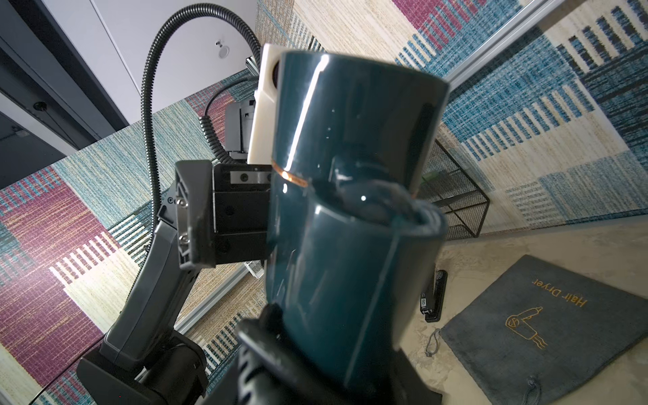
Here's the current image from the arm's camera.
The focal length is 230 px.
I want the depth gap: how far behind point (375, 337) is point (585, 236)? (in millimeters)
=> 382 millimeters
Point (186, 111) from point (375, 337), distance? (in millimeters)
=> 919 millimeters
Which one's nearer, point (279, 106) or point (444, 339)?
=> Point (279, 106)
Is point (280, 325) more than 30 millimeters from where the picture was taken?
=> Yep
